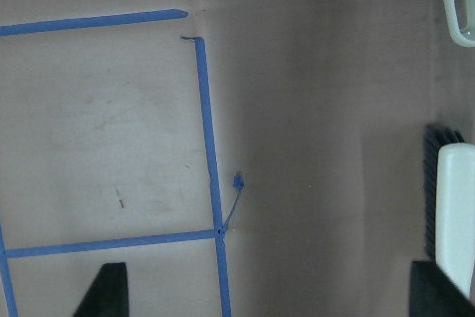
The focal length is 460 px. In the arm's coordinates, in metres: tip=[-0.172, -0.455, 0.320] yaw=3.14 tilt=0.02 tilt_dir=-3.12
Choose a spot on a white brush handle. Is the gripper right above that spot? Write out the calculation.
White brush handle: at (458, 158)
Going straight down, the gripper lands at: (243, 125)
Gap right in the image ≈ 0.200 m
Gap up in the image ≈ -0.028 m
Image right, in the arm's axes = (cos(yaw), sin(yaw)) = (cos(3.14), sin(3.14)) = (-1.000, 0.002)
Image up, in the arm's axes = (-sin(yaw), cos(yaw)) = (-0.002, -1.000)
Move = gap right · image right + gap up · image up = 0.200 · (-1.000, 0.002) + (-0.028) · (-0.002, -1.000) = (-0.200, 0.028) m
Goal = tip + move = (-0.172, -0.455) + (-0.200, 0.028) = (-0.372, -0.427) m
Length of the move = √((-0.200)² + 0.028²) = 0.202 m
Lined up (within 0.02 m)? 0.202 ≥ 0.02, so no
